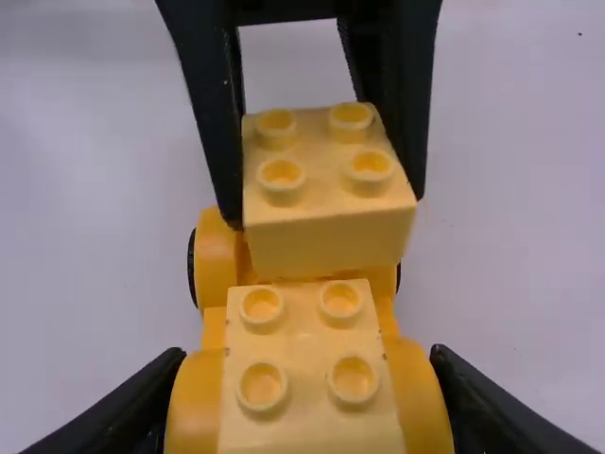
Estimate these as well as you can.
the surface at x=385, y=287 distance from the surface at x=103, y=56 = 261 millimetres
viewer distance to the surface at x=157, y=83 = 226 millimetres
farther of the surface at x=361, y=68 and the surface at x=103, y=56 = the surface at x=103, y=56
